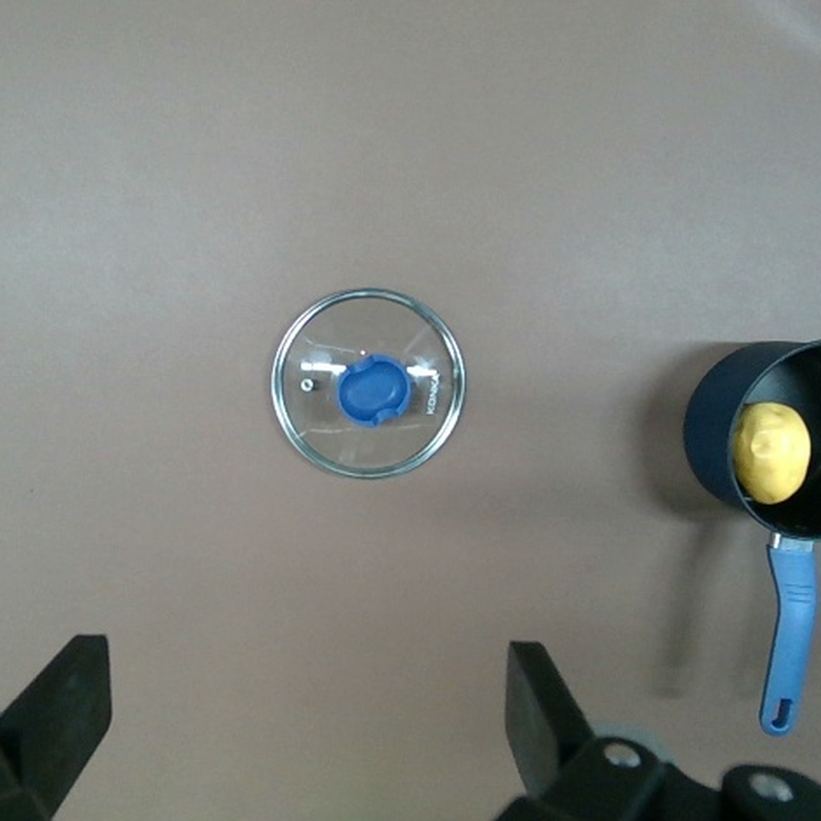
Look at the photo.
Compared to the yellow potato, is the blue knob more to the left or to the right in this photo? left
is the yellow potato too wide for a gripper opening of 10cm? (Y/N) N
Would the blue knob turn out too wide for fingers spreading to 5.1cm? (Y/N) Y
